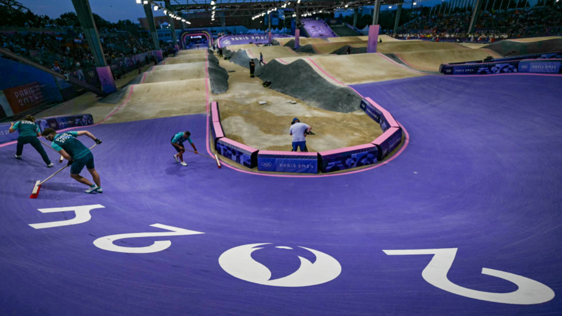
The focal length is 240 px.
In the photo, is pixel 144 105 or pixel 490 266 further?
pixel 144 105

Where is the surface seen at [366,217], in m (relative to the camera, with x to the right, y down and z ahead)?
(2.00, 1.39, 5.68)

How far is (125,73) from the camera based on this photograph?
3062cm

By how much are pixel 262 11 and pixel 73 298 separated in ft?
199

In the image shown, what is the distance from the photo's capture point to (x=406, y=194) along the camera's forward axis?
6555mm

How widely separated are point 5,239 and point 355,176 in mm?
8028

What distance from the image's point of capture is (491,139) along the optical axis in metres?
8.98

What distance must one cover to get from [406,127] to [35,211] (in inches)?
510

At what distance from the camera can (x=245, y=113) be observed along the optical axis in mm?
14562

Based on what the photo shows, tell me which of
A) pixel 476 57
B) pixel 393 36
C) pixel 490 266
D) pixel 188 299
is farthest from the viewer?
pixel 393 36

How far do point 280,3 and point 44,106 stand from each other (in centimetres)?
3975

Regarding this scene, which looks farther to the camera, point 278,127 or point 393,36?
point 393,36

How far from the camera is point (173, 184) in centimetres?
745

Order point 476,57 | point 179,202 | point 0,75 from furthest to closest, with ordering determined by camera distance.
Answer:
point 476,57
point 0,75
point 179,202

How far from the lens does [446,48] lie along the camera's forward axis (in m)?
25.8

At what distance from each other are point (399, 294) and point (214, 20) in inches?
3662

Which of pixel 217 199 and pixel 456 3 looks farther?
pixel 456 3

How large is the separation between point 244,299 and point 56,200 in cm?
592

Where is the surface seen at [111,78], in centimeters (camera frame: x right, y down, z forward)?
(-1350, -635, 1933)

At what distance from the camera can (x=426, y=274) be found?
143 inches

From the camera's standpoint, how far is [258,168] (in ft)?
27.5

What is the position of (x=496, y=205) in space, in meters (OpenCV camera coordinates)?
(4.98, 1.10, 5.61)

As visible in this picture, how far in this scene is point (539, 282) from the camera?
3293mm
